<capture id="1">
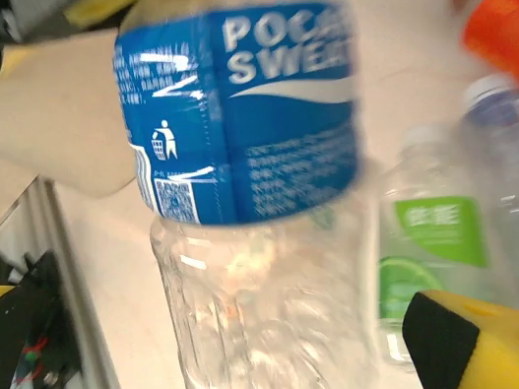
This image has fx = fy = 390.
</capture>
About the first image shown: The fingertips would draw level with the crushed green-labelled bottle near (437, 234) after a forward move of 11.0cm.
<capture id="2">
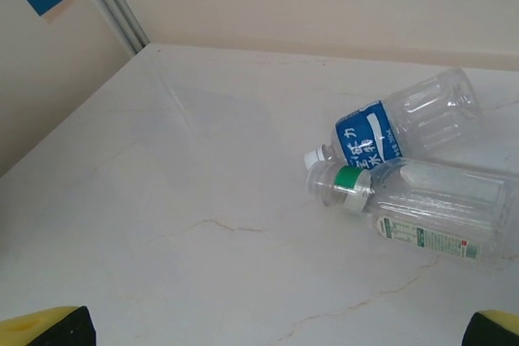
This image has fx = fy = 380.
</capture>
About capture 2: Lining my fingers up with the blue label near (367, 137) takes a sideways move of 8.0cm to the right.
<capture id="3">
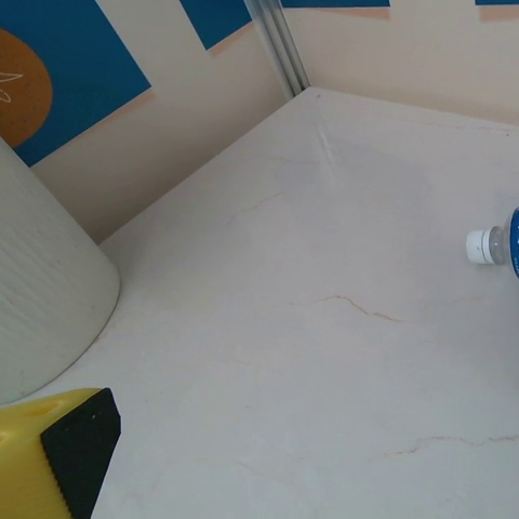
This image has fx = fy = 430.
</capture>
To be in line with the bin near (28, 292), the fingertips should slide 29.9cm to the left.
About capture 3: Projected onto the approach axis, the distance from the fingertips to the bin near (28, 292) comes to 29.6cm.
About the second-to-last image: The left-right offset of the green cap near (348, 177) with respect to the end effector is 6.1cm to the right.
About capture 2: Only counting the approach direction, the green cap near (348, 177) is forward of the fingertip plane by 22.5cm.
